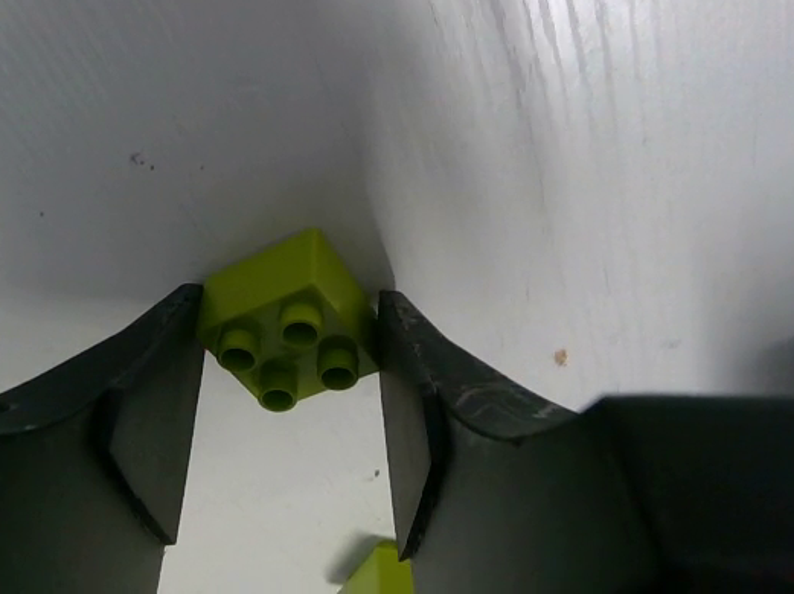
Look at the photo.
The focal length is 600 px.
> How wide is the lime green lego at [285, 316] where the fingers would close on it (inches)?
1.5
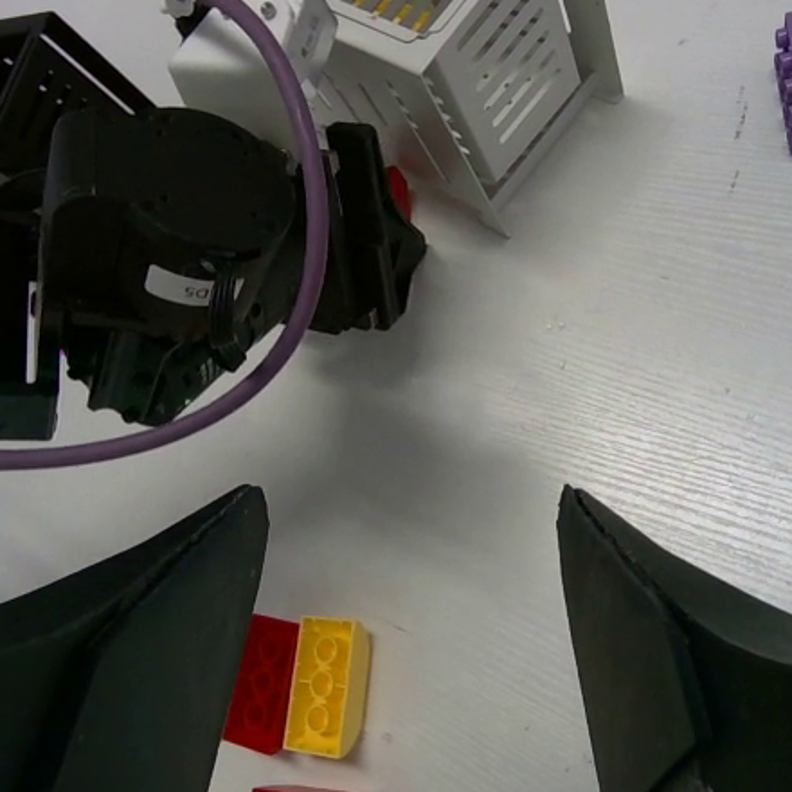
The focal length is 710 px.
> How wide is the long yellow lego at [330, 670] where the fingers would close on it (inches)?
1.5
